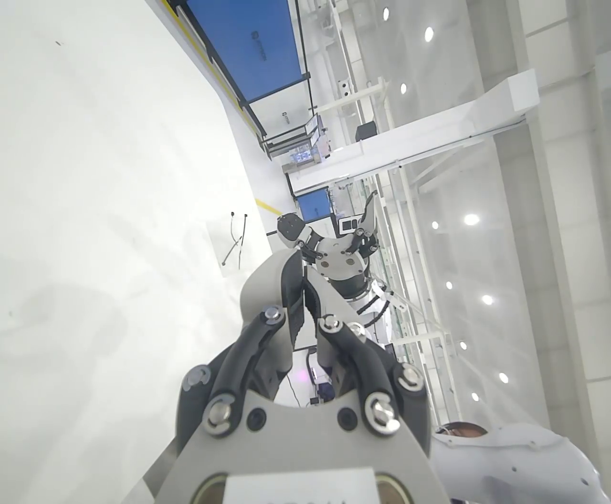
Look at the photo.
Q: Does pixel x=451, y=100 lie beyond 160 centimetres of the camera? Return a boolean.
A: true
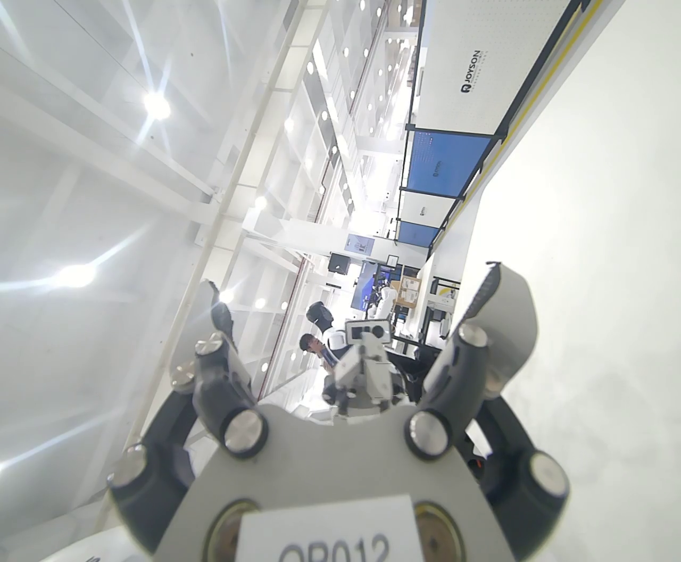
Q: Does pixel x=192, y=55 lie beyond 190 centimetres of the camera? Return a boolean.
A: true
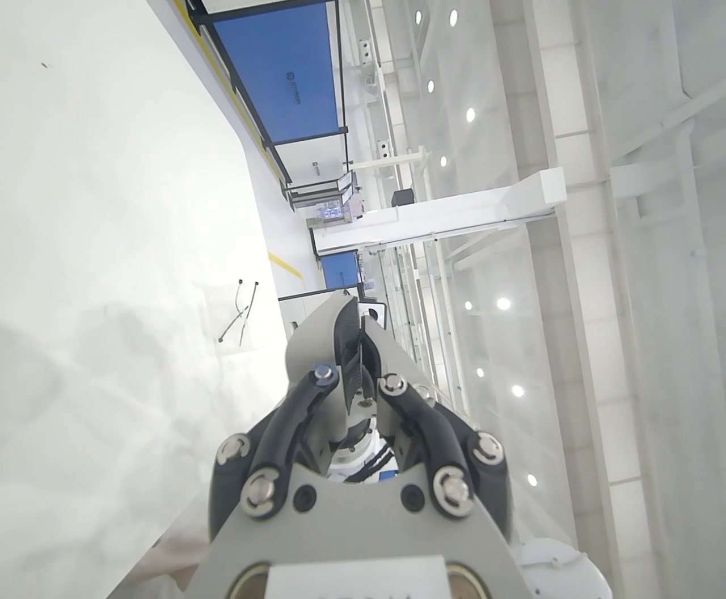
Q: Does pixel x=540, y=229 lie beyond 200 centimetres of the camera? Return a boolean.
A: true
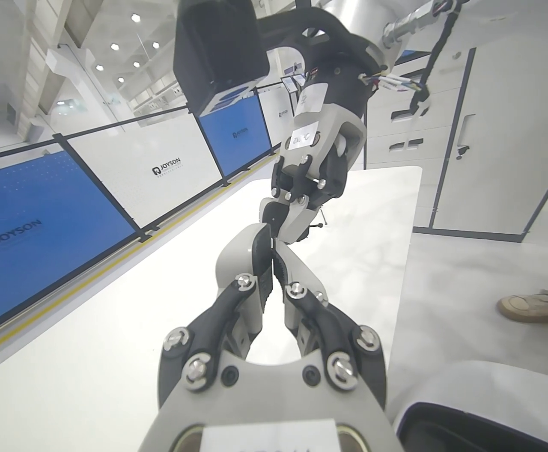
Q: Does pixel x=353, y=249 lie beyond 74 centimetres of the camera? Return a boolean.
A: false
